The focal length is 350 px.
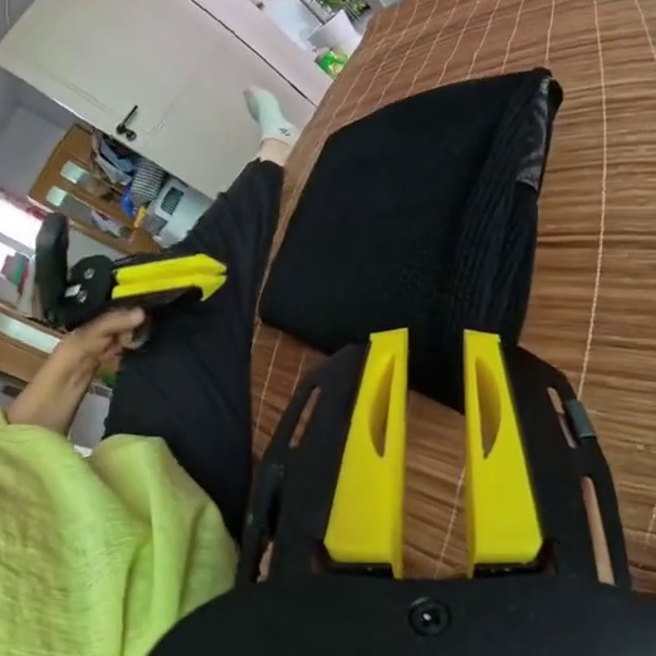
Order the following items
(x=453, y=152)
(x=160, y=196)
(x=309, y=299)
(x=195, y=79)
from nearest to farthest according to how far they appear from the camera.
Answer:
1. (x=453, y=152)
2. (x=309, y=299)
3. (x=195, y=79)
4. (x=160, y=196)

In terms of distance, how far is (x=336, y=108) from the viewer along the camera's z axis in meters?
0.744

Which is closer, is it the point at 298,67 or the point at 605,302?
the point at 605,302

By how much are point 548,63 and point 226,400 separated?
0.660m

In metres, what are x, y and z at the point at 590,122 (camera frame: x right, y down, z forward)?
(0.247, -0.222, 0.258)

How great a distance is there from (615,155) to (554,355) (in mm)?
204

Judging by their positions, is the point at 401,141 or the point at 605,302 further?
the point at 401,141

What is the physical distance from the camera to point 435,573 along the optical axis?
241 mm

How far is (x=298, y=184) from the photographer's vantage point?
0.698 m

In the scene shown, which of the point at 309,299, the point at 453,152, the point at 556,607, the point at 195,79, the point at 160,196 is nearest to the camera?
the point at 556,607

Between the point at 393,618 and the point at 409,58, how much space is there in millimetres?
832

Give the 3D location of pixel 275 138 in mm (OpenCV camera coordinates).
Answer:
(-156, -472, 850)

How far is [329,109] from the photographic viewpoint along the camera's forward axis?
766 millimetres

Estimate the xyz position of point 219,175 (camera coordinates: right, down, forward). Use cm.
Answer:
(-69.7, -90.4, 206.2)

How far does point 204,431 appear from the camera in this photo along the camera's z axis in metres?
0.511

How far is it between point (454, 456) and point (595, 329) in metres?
0.153

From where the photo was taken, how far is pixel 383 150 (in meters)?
0.373

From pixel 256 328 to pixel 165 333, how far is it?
5.94 inches

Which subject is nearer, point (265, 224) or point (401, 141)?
point (401, 141)

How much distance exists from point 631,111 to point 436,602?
421mm

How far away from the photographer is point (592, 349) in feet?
0.670

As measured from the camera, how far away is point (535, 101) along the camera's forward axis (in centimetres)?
22.6

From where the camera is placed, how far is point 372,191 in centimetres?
36.8
